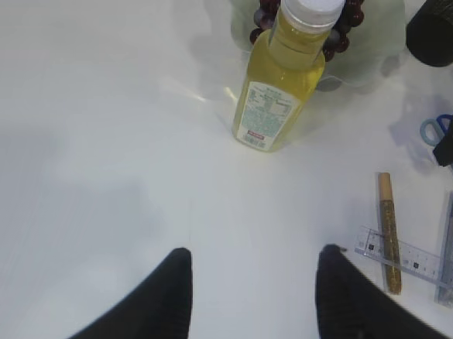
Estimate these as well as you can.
What distance separates the white cap at (310, 15) from the camera, in centimeters? Leave out the unit.
Answer:
24.7
Give the along-axis distance from the fingertip plane to the bottle at (286, 65). Measure in centimeters. Leave out the unit.
Answer:
20.1
Find the gripper displacement, left-right and up-down in the camera view, that aligns it with the white cap at (310, 15). Measure in centimeters.
Answer:
3.7 right, then 7.9 up
So is the bottle at (286, 65) left of the fingers, or right of them?
Answer:
right
